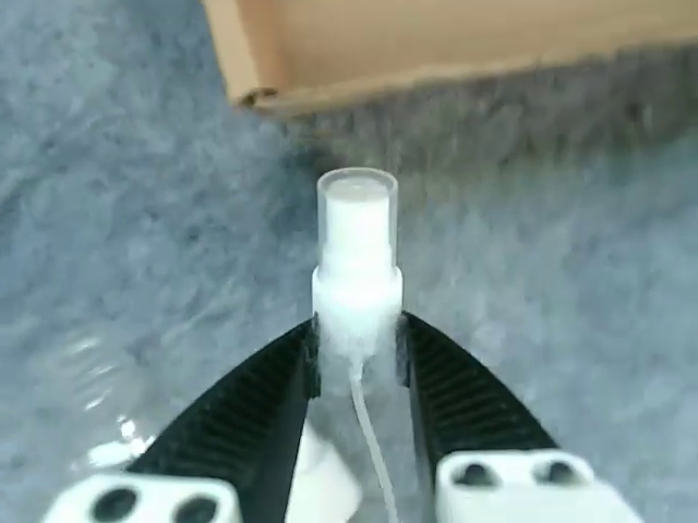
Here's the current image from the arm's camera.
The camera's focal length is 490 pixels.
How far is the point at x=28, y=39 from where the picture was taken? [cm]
That's 11.3 cm.
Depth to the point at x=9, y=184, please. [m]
That's 0.121 m.
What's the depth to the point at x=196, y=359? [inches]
Roughly 5.3 in from the viewpoint.
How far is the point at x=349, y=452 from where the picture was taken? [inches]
I'd say 5.5 in.
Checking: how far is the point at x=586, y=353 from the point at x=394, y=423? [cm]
Estimated: 5.5 cm.
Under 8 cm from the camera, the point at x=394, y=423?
No.
